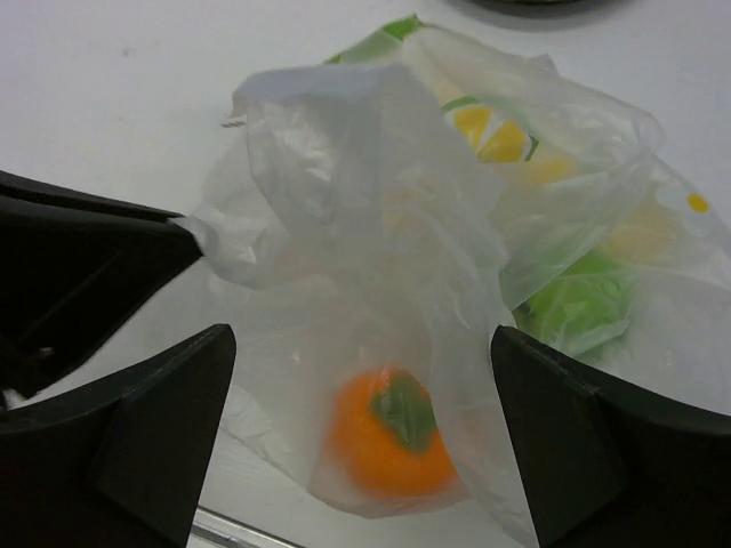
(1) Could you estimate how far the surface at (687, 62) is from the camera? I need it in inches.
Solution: 12.4 inches
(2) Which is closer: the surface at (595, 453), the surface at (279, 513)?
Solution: the surface at (595, 453)
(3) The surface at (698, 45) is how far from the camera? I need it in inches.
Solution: 12.4 inches
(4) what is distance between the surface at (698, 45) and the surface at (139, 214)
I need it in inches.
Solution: 15.0 inches
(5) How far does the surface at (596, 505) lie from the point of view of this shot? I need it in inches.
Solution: 3.2 inches
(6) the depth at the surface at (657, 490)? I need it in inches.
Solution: 2.5 inches
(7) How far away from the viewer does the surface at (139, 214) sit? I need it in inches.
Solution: 7.4 inches
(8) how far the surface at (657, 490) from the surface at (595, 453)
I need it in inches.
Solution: 0.7 inches
